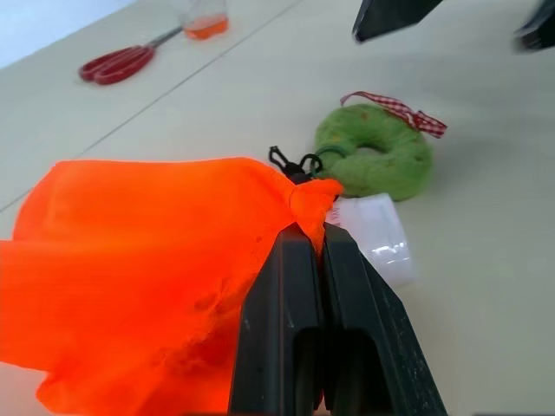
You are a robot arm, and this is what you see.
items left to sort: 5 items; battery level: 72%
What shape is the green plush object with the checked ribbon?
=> A ring, like a donut
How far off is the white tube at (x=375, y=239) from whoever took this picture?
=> 12.5 cm from the camera.
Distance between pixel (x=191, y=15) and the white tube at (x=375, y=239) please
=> Straight line: 39.9 cm.
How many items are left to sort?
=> There are 5 items left to sort.
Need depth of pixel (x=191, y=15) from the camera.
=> Roughly 40.8 cm from the viewpoint.
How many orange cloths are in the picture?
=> There is one orange cloth.
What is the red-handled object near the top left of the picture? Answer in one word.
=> Scissors
